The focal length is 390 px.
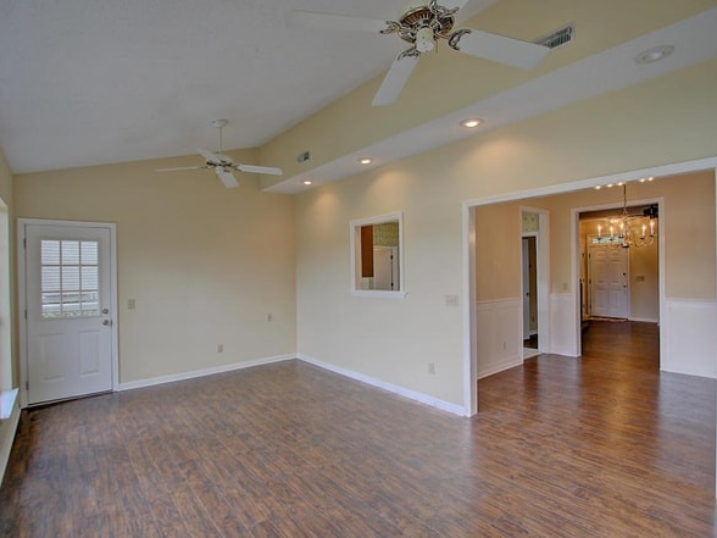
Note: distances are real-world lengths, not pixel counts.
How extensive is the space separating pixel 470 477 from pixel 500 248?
11.5ft

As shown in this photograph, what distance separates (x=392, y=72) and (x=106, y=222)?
4.34 meters

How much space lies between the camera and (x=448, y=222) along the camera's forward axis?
13.5ft

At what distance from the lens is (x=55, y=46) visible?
2.11 meters

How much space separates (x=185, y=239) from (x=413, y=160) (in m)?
3.34

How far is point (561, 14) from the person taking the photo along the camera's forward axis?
2461 millimetres

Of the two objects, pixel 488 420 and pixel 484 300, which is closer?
pixel 488 420

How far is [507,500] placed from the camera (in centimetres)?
251

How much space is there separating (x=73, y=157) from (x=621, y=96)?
5.16 metres

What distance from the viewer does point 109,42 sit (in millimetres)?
2191

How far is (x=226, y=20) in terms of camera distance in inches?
91.7

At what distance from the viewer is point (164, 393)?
4.85 metres

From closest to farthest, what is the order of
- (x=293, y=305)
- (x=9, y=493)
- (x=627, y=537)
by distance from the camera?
(x=627, y=537)
(x=9, y=493)
(x=293, y=305)

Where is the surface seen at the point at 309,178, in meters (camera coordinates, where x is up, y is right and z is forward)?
(1.27, -0.70, 5.47)

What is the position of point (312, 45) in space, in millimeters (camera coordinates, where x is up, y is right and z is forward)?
(1705, -349, 2965)

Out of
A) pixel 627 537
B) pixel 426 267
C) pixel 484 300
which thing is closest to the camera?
pixel 627 537

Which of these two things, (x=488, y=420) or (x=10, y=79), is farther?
(x=488, y=420)

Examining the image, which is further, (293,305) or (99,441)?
(293,305)

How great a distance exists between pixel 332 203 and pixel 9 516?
454 cm

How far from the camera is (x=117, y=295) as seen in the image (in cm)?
493

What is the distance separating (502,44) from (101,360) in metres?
5.39

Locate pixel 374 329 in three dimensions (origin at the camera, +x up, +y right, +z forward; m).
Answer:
(-0.80, 0.22, 5.07)

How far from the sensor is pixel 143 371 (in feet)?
16.9
